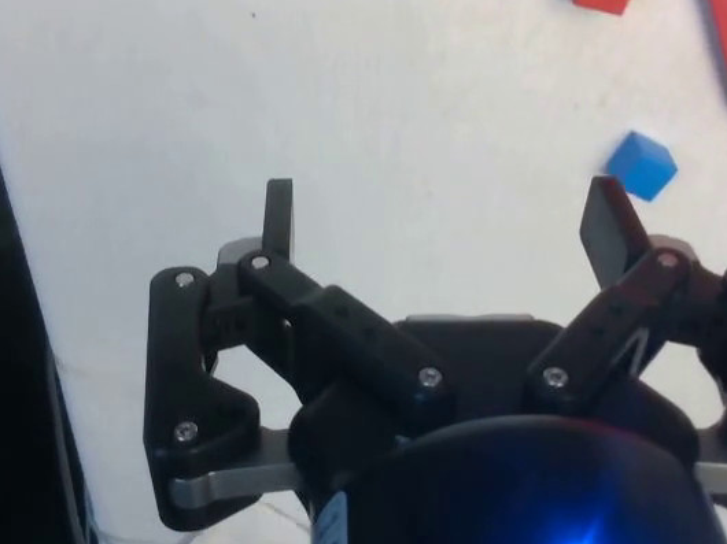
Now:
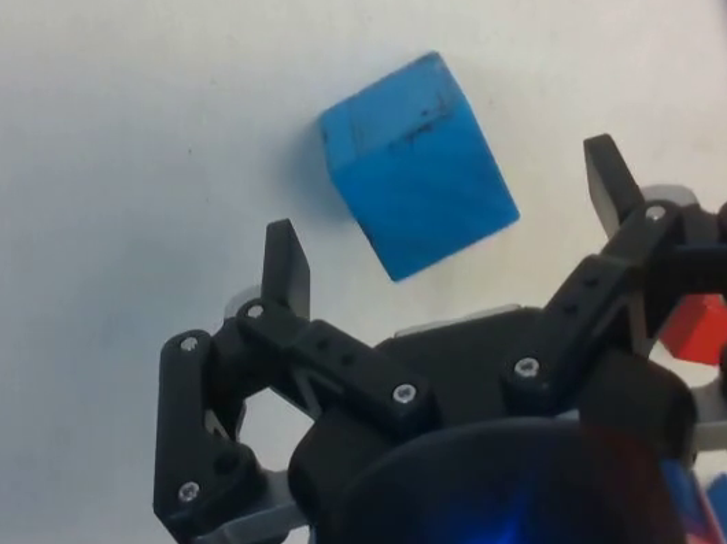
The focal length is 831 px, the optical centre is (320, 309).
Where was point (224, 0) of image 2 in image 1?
out of view
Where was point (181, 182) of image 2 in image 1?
out of view
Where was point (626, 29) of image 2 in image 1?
out of view
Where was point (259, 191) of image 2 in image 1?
out of view
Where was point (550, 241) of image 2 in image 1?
out of view
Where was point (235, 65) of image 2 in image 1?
out of view
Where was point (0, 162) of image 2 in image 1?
out of view
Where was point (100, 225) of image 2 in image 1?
out of view
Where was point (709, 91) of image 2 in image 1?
out of view
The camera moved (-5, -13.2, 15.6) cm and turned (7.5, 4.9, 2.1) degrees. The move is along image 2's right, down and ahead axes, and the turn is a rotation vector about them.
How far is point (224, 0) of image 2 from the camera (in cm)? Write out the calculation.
Same point in image 1: out of view, so can't triangulate
Estimated depth: about 28.5 cm
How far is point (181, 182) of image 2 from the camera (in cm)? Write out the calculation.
Same point in image 1: out of view, so can't triangulate
Estimated depth: about 32.0 cm
